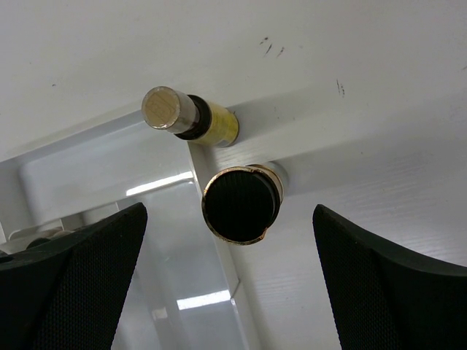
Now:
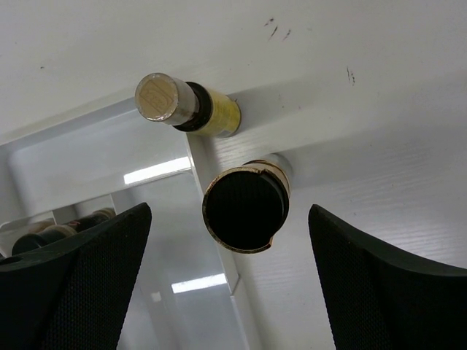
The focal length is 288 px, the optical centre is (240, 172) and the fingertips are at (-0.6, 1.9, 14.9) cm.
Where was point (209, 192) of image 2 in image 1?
[207, 190]
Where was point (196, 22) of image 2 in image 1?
[197, 41]
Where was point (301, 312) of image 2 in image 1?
[301, 316]
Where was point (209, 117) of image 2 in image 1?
[208, 126]
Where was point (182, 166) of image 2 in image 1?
[183, 174]
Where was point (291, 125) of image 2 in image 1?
[286, 134]
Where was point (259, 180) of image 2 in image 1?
[252, 179]
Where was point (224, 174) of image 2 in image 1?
[220, 173]
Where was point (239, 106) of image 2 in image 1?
[237, 117]
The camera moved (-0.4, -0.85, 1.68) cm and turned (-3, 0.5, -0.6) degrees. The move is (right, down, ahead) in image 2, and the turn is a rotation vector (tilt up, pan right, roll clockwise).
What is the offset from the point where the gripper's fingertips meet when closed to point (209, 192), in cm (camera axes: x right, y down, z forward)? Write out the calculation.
Match in image 1: (207, 190)
Lens distortion: small
Without the rotation = (207, 190) rotated by (3, -0.5, 0.6) degrees = (204, 175)
Shift in y = 175 - 192 = -17 px
Pixels from centre = 175 - 172 = 3 px
Depth = (focal length · move down - pixels from centre · move ahead) / shift = (288 · (-0.85) - 3 · 1.68) / (-17) = (-244.8 - 5.04) / (-17) = -249.84 / (-17) = 14.7 cm
Right of the camera = (x - centre x) · depth / focal length = (209 - 240) · 14.7 / 288 = -1.6 cm
Down from the camera = (y - centre y) · depth / focal length = (192 - 172) · 14.7 / 288 = 1.0 cm
Offset = (right, down, depth) - fingertips = (-1.6, 1.0, 14.7) - (-0.6, 1.9, 14.9) = (-1.0, -0.9, -0.2) cm
Would the fingertips close on that exact spot? maybe
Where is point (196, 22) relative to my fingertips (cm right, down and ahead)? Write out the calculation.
Match in image 1: (197, 41)
Lens distortion: small
Without the rotation = (197, 41) rotated by (3, -0.5, 0.6) degrees = (195, 22)
Shift in x = 195 - 196 = -1 px, too small to triangulate
Depth by eye ≈ 30.2 cm
Right of the camera ≈ -4.6 cm
Down from the camera ≈ -16.0 cm
Offset = (right, down, depth) - fingertips = (-4.6, -16.0, 30.2) - (-0.6, 1.9, 14.9) = (-4.0, -17.9, 15.3) cm
Would the fingertips close on that exact spot? no
